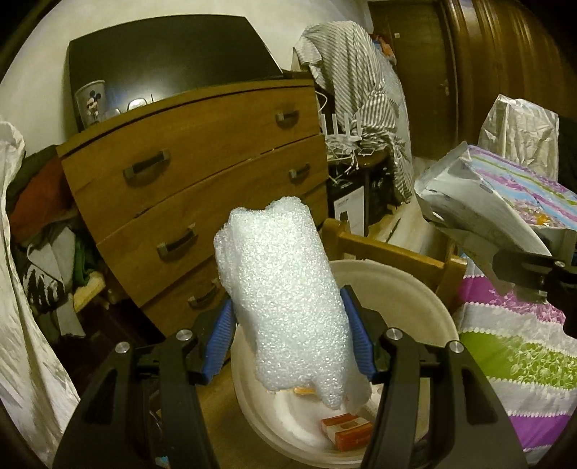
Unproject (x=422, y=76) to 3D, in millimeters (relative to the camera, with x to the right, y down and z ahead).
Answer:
(1460, -1803, 1617)

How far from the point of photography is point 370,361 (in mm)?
65

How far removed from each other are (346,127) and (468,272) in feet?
3.466

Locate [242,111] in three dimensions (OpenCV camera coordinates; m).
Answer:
(-0.120, -0.325, 0.486)

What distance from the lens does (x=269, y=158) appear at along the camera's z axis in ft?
1.963

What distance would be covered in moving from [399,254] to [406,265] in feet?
0.068

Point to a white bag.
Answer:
(22, 325)

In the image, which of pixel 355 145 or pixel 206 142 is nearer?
pixel 206 142

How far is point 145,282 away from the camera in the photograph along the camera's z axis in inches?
16.13

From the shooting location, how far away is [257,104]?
0.512 metres

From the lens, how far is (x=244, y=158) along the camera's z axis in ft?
1.770

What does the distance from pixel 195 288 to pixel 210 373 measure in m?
0.526

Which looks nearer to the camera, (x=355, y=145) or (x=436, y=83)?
(x=355, y=145)

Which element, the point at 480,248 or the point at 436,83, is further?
the point at 436,83

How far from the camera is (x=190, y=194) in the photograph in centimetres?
45.0

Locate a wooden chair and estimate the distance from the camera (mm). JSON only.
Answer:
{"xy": [390, 253], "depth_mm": 318}

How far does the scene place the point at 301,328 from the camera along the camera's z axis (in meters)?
0.084

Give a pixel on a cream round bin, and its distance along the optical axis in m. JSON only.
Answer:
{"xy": [397, 289], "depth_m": 0.257}

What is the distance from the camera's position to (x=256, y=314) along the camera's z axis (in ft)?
0.276

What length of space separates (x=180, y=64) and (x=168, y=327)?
2.663 feet
